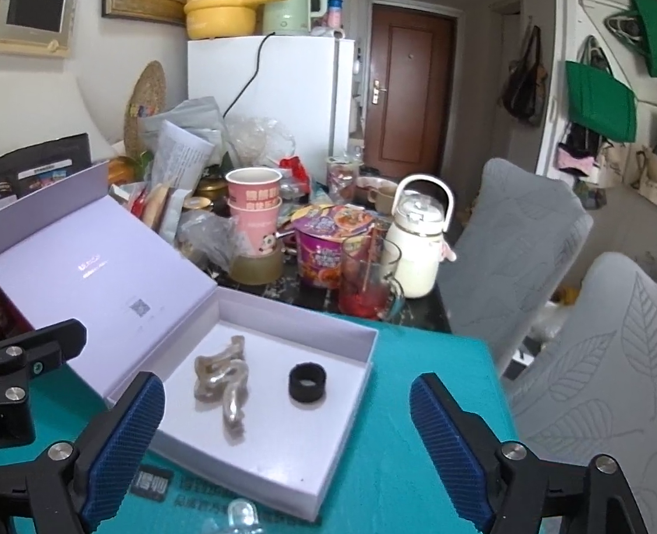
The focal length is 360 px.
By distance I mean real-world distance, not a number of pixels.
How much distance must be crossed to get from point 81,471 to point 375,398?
370 mm

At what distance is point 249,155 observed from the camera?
0.750 meters

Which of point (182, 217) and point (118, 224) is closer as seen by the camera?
point (118, 224)

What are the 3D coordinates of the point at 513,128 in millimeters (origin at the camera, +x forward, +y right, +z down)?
(2090, 1285, -934)

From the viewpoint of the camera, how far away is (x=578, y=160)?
4.656ft

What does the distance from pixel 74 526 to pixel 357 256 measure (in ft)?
1.719

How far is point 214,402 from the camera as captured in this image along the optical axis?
36.3cm

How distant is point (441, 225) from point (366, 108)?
353.9cm

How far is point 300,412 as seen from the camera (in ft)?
1.203

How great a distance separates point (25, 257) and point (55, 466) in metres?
0.387

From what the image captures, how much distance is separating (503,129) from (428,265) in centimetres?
236.5

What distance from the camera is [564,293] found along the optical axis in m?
1.762

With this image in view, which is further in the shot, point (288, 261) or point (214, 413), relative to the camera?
point (288, 261)

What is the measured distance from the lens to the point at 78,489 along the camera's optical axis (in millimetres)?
55

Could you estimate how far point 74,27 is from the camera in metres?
0.493

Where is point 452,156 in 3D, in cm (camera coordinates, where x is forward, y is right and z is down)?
(356.6, 134.9, -117.8)

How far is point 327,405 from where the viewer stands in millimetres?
380

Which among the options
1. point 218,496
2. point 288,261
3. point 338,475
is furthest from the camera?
point 288,261

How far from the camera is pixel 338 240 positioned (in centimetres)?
54.2

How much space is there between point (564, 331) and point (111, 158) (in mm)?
850

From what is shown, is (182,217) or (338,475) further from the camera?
(182,217)

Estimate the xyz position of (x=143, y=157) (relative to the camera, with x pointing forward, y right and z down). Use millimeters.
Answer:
(652, -379, -232)

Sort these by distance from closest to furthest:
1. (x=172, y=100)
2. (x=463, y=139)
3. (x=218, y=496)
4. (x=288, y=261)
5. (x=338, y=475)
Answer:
1. (x=218, y=496)
2. (x=338, y=475)
3. (x=288, y=261)
4. (x=172, y=100)
5. (x=463, y=139)
